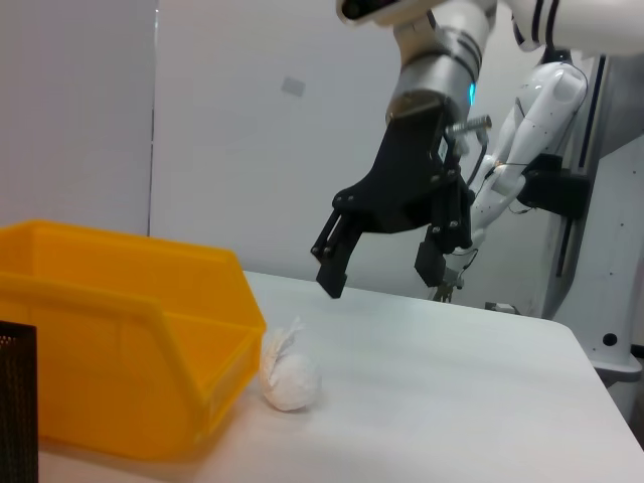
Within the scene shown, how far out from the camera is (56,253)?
0.529 m

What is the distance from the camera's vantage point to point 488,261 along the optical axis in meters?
2.465

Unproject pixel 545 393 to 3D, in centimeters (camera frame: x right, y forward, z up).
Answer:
(21.9, 58.9, -14.3)

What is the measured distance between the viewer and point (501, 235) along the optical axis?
243.1 centimetres

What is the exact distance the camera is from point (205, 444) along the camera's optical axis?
0.447 m

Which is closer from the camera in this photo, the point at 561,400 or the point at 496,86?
the point at 561,400

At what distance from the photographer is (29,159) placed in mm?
626

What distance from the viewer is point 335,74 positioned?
836mm

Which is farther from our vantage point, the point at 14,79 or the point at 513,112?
the point at 513,112

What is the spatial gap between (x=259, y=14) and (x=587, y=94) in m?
1.482

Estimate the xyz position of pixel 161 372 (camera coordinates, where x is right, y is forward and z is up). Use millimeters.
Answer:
(-97, 388, -81)

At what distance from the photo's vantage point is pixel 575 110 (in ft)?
6.076

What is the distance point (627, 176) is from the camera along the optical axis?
194.1 centimetres

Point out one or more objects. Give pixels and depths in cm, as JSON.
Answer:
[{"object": "paper ball", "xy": [289, 377], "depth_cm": 49.2}]

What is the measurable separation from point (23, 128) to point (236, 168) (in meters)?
0.322

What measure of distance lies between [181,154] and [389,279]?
350mm

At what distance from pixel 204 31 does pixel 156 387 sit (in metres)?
0.594

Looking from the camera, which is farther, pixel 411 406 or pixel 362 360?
pixel 362 360
